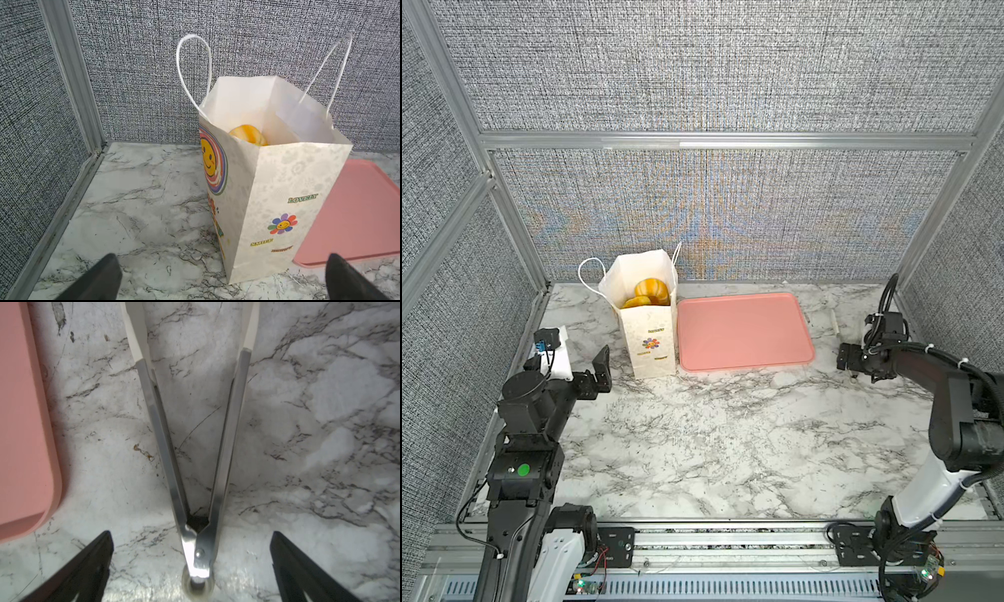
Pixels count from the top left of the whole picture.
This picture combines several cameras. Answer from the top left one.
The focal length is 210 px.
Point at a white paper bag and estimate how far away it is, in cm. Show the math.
Location: (284, 200)
Edges: (202, 159), (346, 159)
Size in the image = 346 − 202 = 144 px
Physical size ≈ 19.1 cm
Distance from the camera = focal length × physical size / size in the image = 210 × 19.1 / 144 = 27.9 cm
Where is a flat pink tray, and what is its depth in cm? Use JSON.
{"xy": [366, 213], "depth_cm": 50.4}
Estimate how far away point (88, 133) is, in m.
0.59
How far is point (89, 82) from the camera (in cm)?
53.5
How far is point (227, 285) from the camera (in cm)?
35.9
